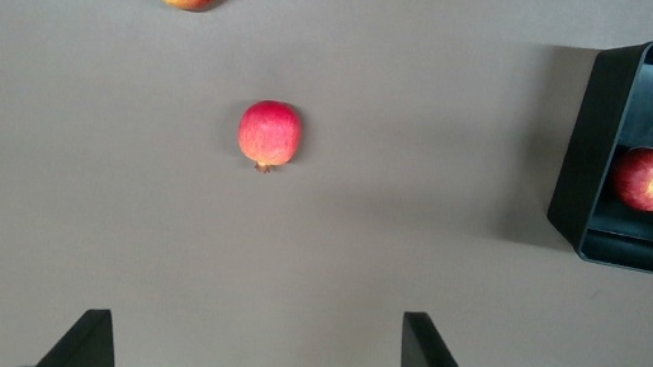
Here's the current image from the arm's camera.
Which way would a fan aimed from the apple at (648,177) at the plain red round fruit at (271,123) push the air, right or left as seen by the camera?
Answer: left
If you scanned the image starting at its left edge, which would you reach last, the apple or the plain red round fruit at (271,123)?
Answer: the apple
